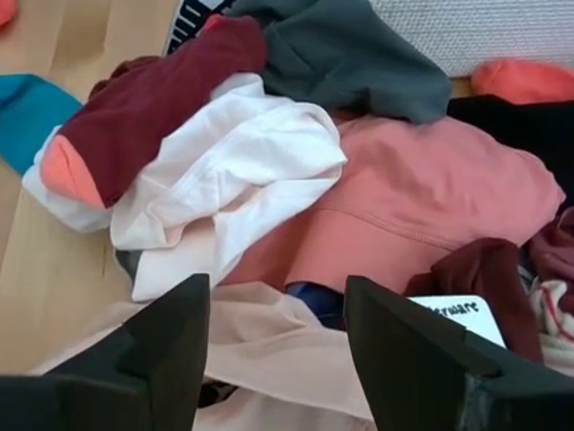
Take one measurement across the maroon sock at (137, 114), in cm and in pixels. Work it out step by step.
True size: about 14.8 cm
Edge pixels: (54, 190), (247, 16)
Size in pixels = sqrt((247 - 54)^2 + (190 - 16)^2) = 260 px
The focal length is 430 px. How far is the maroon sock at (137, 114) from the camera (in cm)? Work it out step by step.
Distance = focal length * true size / size in pixels = 430 * 14.8 / 260 = 24.5 cm
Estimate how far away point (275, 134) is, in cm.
21.0
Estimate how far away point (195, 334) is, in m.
0.085
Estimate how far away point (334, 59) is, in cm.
25.3
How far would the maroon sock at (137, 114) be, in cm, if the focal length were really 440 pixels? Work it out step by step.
Distance = focal length * true size / size in pixels = 440 * 14.8 / 260 = 25.0 cm
